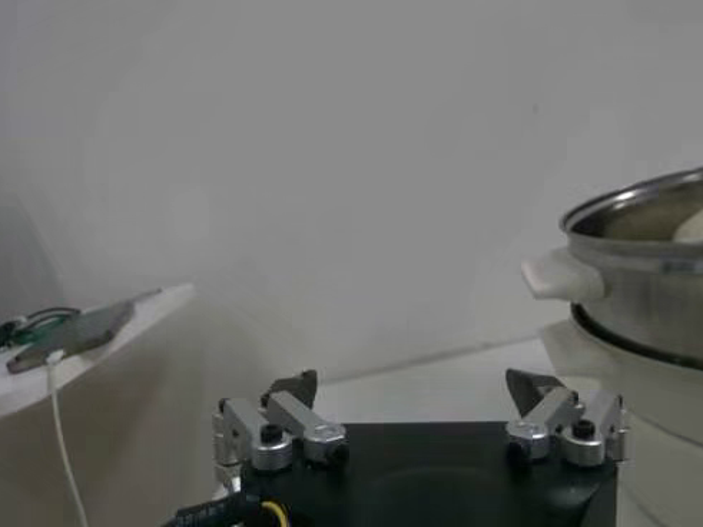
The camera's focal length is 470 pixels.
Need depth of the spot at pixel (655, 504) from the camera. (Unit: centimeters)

About 31.4 cm

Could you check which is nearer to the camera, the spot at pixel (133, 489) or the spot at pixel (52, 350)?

The spot at pixel (52, 350)

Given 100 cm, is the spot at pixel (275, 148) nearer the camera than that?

Yes

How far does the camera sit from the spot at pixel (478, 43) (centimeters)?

About 60.6 cm

